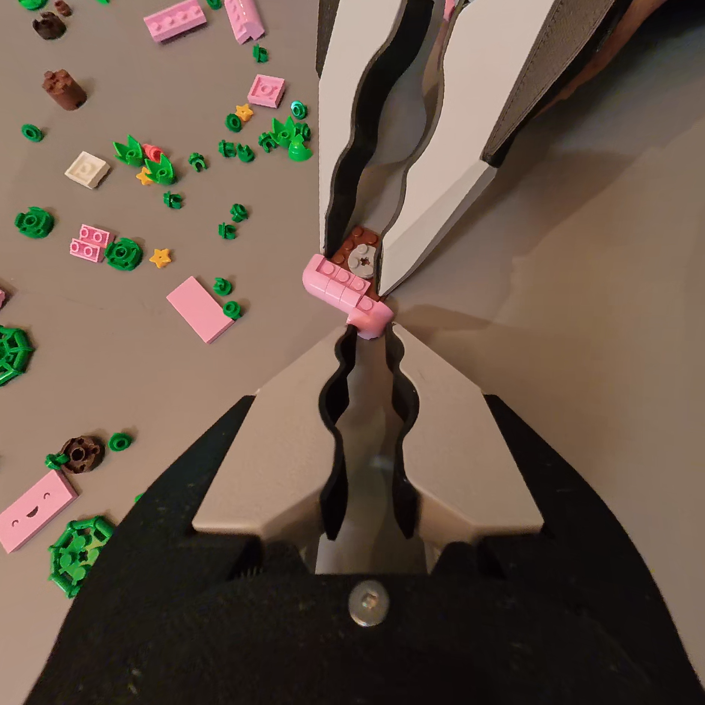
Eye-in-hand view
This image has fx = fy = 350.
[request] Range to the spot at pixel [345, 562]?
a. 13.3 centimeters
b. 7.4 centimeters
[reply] a
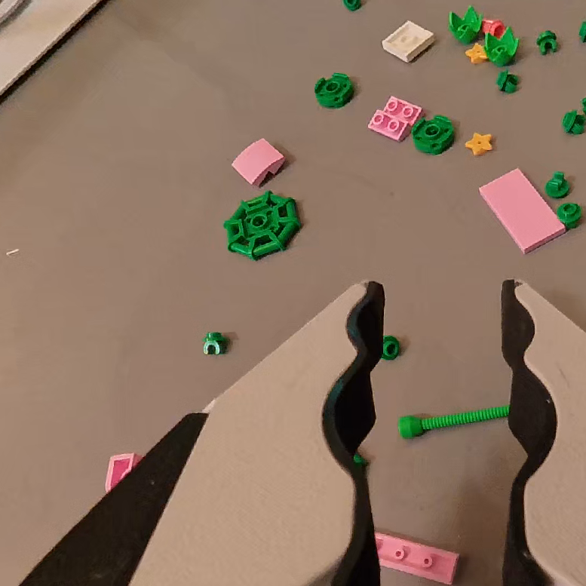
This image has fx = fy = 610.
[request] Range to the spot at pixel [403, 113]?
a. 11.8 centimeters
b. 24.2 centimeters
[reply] b
